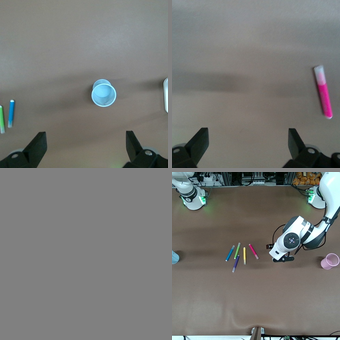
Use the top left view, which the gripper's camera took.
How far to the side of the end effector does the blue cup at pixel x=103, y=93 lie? 4.9 cm right
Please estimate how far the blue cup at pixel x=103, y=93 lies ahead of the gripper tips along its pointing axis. ~41.4 cm
